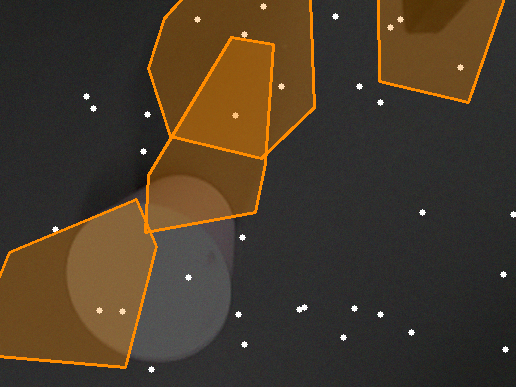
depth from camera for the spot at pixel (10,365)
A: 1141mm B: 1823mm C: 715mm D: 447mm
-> D
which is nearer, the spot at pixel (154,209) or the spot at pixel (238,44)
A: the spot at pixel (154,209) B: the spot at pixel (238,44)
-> A
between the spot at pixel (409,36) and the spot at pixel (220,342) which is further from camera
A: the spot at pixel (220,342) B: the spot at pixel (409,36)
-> A
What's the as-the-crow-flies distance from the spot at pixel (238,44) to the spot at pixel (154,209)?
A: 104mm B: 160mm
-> A
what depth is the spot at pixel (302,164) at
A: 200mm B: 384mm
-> B
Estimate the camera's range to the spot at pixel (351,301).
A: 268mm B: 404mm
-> B
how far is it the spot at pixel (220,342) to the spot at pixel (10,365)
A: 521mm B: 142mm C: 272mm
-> B
